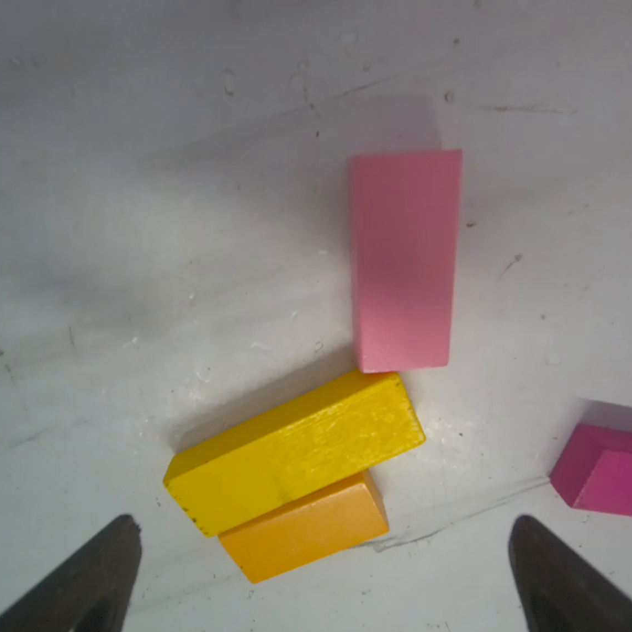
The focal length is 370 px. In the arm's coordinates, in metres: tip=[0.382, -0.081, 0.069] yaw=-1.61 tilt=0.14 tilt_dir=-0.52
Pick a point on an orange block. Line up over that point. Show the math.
Orange block: at (335, 518)
Going straight down, the gripper lands at: (322, 444)
Offset right in the image: about 0.005 m
Offset up in the image: about -0.033 m
Image right, in the arm's axes = (cos(yaw), sin(yaw)) = (cos(-1.61), sin(-1.61)) = (-0.039, -0.999)
Image up, in the arm's axes = (-sin(yaw), cos(yaw)) = (0.999, -0.039)
Move = offset right * image right + offset up * image up = 0.005 * (-0.039, -0.999) + (-0.033) * (0.999, -0.039) = (-0.033, -0.004) m
Target = tip + move = (0.382, -0.081) + (-0.033, -0.004) = (0.349, -0.085) m
Distance to move = sqrt((-0.033)^2 + (-0.004)^2) = 0.033 m
Lined up before the move (within 0.02 m)? 0.033 >= 0.02, so no
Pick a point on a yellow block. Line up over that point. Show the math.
Yellow block: at (350, 424)
Going straight down, the gripper lands at: (322, 444)
Offset right in the image: about 0.010 m
Offset up in the image: about 0.007 m
Image right, in the arm's axes = (cos(yaw), sin(yaw)) = (cos(-1.61), sin(-1.61)) = (-0.039, -0.999)
Image up, in the arm's axes = (-sin(yaw), cos(yaw)) = (0.999, -0.039)
Move = offset right * image right + offset up * image up = 0.010 * (-0.039, -0.999) + 0.007 * (0.999, -0.039) = (0.007, -0.010) m
Target = tip + move = (0.382, -0.081) + (0.007, -0.010) = (0.389, -0.091) m
Distance to move = sqrt(0.007^2 + (-0.010)^2) = 0.012 m
Lined up before the move (within 0.02 m)? 0.012 < 0.02, so yes
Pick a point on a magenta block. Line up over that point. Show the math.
Magenta block: at (619, 472)
Going straight down, the gripper lands at: (322, 444)
Offset right in the image: about 0.112 m
Offset up in the image: about -0.017 m
Image right, in the arm's axes = (cos(yaw), sin(yaw)) = (cos(-1.61), sin(-1.61)) = (-0.039, -0.999)
Image up, in the arm's axes = (-sin(yaw), cos(yaw)) = (0.999, -0.039)
Move = offset right * image right + offset up * image up = 0.112 * (-0.039, -0.999) + (-0.017) * (0.999, -0.039) = (-0.021, -0.111) m
Target = tip + move = (0.382, -0.081) + (-0.021, -0.111) = (0.361, -0.192) m
Distance to move = sqrt((-0.021)^2 + (-0.111)^2) = 0.113 m
Lined up before the move (within 0.02 m)? 0.113 >= 0.02, so no
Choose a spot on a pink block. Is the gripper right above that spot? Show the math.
Pink block: at (402, 187)
Going straight down, the gripper lands at: (322, 444)
Offset right in the image: about 0.022 m
Offset up in the image: about 0.079 m
Image right, in the arm's axes = (cos(yaw), sin(yaw)) = (cos(-1.61), sin(-1.61)) = (-0.039, -0.999)
Image up, in the arm's axes = (-sin(yaw), cos(yaw)) = (0.999, -0.039)
Move = offset right * image right + offset up * image up = 0.022 * (-0.039, -0.999) + 0.079 * (0.999, -0.039) = (0.078, -0.025) m
Target = tip + move = (0.382, -0.081) + (0.078, -0.025) = (0.460, -0.106) m
Distance to move = sqrt(0.078^2 + (-0.025)^2) = 0.082 m
Lined up (within 0.02 m)? 0.082 >= 0.02, so no
